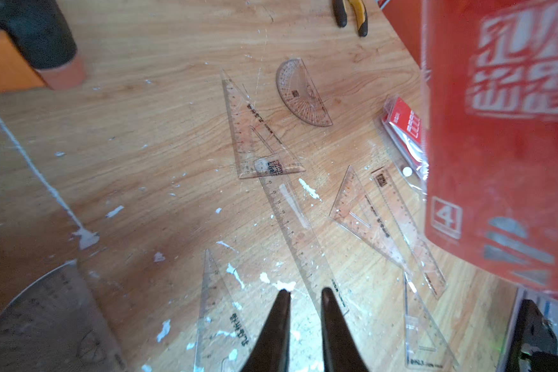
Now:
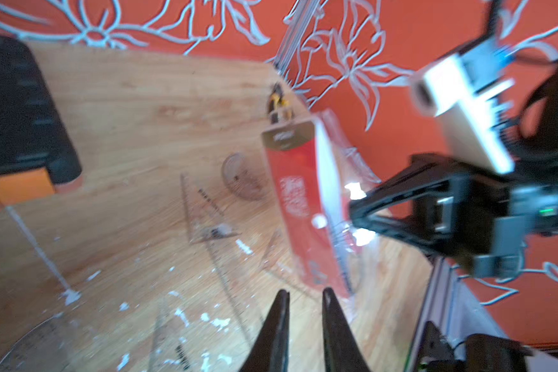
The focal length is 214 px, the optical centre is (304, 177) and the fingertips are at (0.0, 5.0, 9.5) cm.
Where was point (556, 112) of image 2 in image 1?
out of view
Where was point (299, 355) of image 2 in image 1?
[382, 332]
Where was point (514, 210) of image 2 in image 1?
out of view
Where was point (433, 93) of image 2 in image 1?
out of view
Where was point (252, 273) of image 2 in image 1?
[321, 225]
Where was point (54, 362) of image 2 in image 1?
[71, 327]
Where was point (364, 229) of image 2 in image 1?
out of view
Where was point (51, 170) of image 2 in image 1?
[15, 36]
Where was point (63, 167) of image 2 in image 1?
[36, 34]
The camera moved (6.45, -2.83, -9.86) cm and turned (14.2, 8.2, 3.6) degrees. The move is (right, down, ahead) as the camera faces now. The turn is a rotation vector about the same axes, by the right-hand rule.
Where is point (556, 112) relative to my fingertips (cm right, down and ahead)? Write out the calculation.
Match in image 1: out of view, so can't triangulate
Depth ≈ 14.7 cm
Right of the camera ≈ 17.4 cm
Down from the camera ≈ -4.2 cm
From the fingertips = (right, down, depth) - fingertips = (17.4, -4.2, 14.7) - (0.0, 5.0, 9.5) = (17.4, -9.2, 5.2) cm
Would closing now pinch that exact spot? no
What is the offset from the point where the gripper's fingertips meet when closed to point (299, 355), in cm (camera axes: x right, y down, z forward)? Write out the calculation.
Match in image 1: (382, 332)
Lens distortion: small
Without the rotation = (382, 332) rotated by (-14.2, -8.2, -3.6) degrees = (376, 415)
Parallax in x = 376 - 299 = 77 px
Pixels from centre = 376 - 304 = 72 px
Depth = (focal length * move right - pixels from centre * move ahead) / parallax = (214 * 6.45 - 72 * (-9.86)) / 77 = (1380.3 - (-709.92)) / 77 = 2090.22 / 77 = 27.1 cm
Right of the camera ≈ -0.6 cm
Down from the camera ≈ 21.1 cm
From the fingertips = (right, down, depth) - fingertips = (-0.6, 21.1, 27.1) - (0.0, 5.0, 9.5) = (-0.6, 16.1, 17.6) cm
Would closing now pinch that exact spot? no
